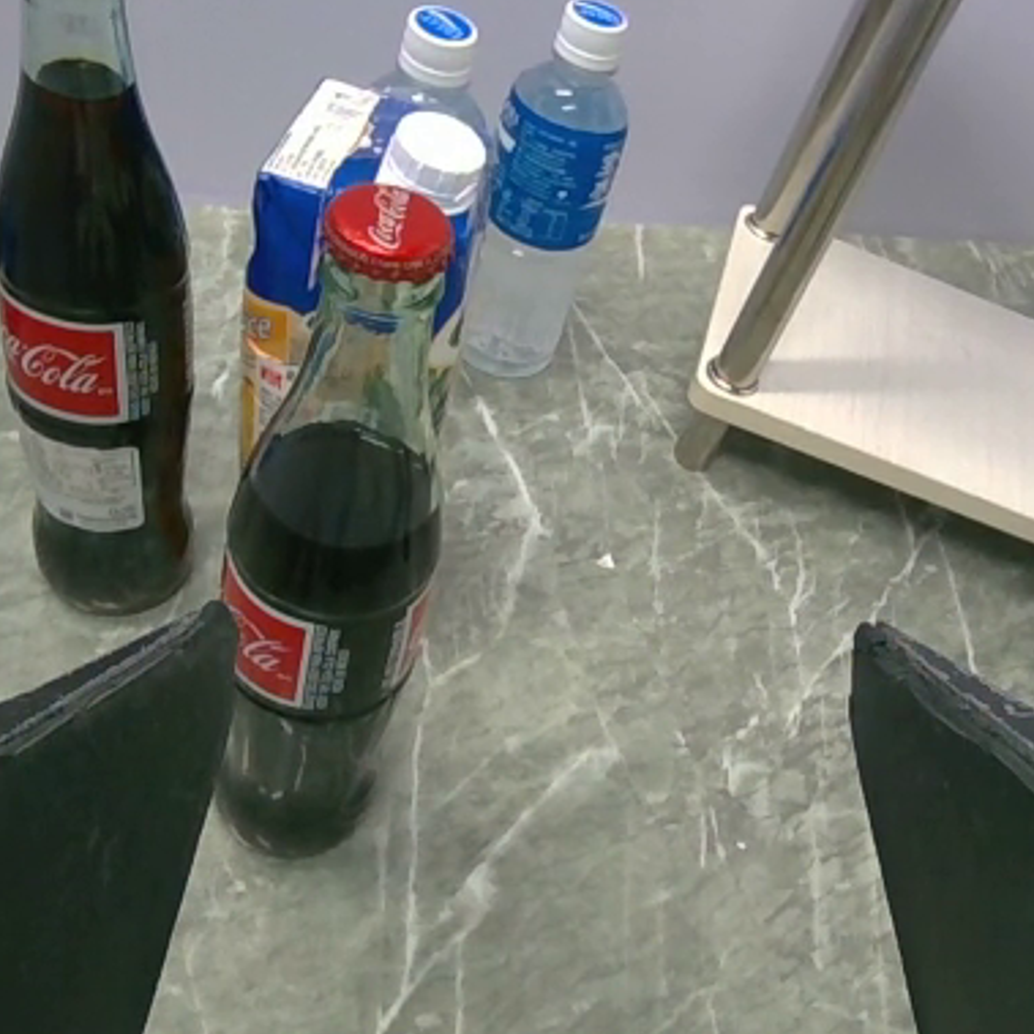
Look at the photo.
Consider the red cap at (388,233). Is the Coca-Cola bottle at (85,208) to its right or its left in the image? Left
Does the red cap at (388,233) come in narrower than 1.3 cm? Nope
